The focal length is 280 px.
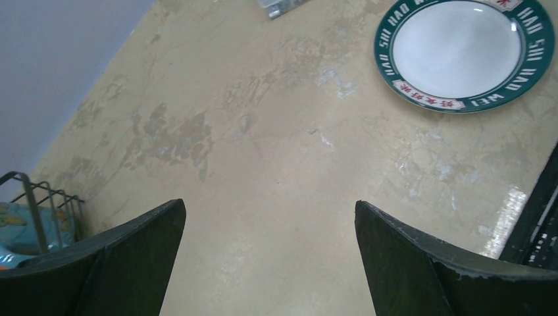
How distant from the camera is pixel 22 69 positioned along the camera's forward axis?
1.546 feet

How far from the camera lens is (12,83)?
469 millimetres

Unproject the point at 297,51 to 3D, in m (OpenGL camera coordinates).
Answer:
(0.024, 0.169, -0.447)

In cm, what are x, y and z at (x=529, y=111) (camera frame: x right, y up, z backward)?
(29.3, 5.6, -33.3)

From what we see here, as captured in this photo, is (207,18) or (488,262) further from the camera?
(207,18)

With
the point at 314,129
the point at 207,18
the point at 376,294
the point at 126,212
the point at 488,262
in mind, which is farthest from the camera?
the point at 207,18

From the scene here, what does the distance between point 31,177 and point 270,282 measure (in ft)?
1.66

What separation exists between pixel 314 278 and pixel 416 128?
0.23 m

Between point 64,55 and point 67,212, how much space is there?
0.28 meters

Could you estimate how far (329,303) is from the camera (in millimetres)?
335

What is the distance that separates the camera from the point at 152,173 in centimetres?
45.7

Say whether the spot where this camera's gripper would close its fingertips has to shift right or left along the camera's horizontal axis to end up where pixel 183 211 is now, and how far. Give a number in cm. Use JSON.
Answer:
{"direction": "left", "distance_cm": 4.5}

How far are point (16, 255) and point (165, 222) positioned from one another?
1.167 feet

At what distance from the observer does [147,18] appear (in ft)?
1.87

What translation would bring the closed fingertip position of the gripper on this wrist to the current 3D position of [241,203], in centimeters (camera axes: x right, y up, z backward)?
(-5.1, -3.7, -25.3)

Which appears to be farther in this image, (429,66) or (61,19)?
(61,19)

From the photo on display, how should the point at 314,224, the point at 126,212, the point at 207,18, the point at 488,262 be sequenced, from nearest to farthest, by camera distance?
the point at 488,262 < the point at 314,224 < the point at 126,212 < the point at 207,18

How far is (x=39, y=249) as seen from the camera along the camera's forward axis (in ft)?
1.10

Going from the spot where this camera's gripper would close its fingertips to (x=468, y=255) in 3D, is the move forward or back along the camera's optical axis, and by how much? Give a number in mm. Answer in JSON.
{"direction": "back", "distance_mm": 69}

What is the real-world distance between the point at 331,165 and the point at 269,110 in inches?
5.06

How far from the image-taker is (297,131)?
0.41 meters

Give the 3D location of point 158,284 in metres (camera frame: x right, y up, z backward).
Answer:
(-0.051, -0.051, -0.116)

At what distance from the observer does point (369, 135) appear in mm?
377

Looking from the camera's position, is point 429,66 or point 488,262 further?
point 429,66

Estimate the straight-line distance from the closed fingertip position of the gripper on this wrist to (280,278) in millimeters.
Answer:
244

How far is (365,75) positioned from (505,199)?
0.23 meters

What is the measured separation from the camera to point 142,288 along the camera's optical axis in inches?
4.06
